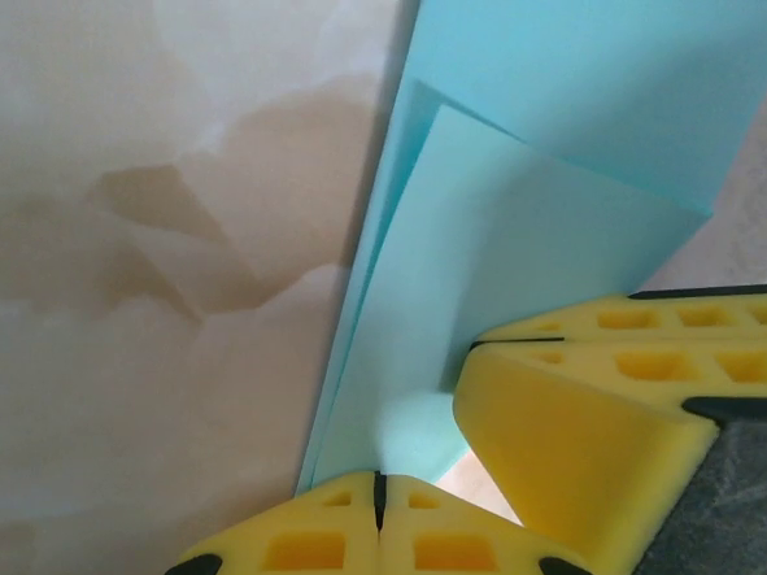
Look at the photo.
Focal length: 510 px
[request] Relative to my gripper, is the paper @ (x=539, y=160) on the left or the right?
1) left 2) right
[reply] 2) right
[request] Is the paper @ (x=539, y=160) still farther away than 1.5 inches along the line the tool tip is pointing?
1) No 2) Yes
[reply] 1) No
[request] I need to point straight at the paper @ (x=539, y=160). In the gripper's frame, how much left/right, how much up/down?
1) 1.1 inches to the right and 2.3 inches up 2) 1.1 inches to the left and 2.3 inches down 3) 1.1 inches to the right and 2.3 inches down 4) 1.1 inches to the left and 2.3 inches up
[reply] 1) 1.1 inches to the right and 2.3 inches up
